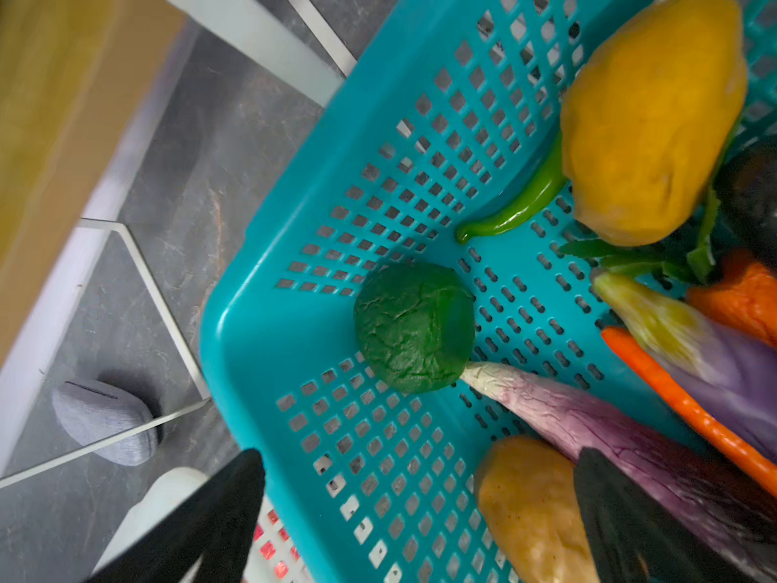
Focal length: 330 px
If the green vegetable @ (415, 318) were pushed toward the right edge of the photo, would it get horizontally farther from the yellow vegetable @ (654, 98)? no
Does the right side of the frame lie nearer to the yellow vegetable @ (654, 98) than the left side does? yes
If a caption for this image read 'the green vegetable @ (415, 318) is on the right, the carrot @ (751, 302) is on the left', would the caption contain an error? yes
If this picture were projected onto a screen, which side would the carrot @ (751, 302) be on for the audience in front: right or left? right
